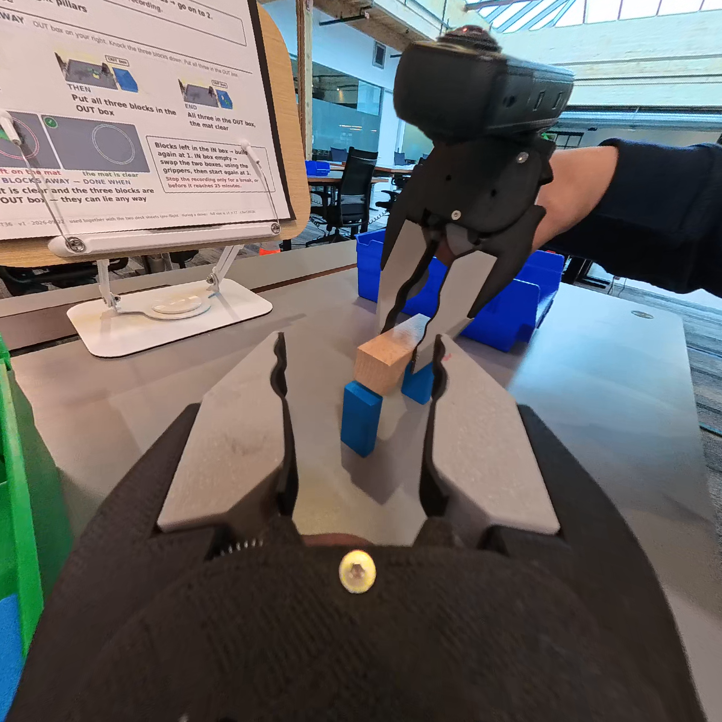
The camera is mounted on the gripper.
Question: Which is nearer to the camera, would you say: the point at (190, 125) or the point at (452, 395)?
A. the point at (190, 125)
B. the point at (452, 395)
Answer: B

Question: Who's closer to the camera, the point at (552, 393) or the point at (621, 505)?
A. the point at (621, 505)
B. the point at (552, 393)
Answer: A

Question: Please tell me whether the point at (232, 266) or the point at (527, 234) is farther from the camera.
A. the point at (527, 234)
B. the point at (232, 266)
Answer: B

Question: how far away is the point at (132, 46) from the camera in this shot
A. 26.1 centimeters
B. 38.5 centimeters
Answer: A

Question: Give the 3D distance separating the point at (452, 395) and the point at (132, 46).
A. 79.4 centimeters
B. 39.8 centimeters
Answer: B

